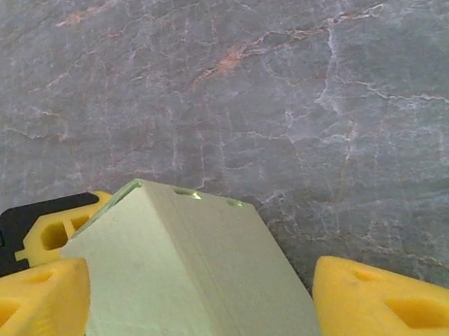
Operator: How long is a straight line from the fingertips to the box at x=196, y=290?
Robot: roughly 0.018 m
